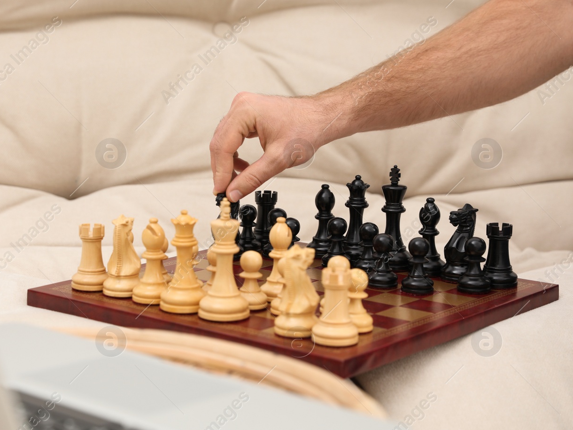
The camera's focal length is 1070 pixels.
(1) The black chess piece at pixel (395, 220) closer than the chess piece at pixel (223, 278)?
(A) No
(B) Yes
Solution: (A) No
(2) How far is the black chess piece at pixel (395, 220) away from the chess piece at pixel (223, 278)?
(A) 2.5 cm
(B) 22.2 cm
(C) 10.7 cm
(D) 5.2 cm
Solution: (B) 22.2 cm
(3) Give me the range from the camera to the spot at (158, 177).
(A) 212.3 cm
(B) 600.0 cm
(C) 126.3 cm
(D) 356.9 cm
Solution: (C) 126.3 cm
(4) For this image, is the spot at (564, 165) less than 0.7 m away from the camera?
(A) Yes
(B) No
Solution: (B) No
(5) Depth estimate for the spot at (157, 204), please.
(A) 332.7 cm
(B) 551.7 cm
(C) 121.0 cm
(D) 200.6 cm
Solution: (C) 121.0 cm
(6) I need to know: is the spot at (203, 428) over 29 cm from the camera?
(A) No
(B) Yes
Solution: (B) Yes
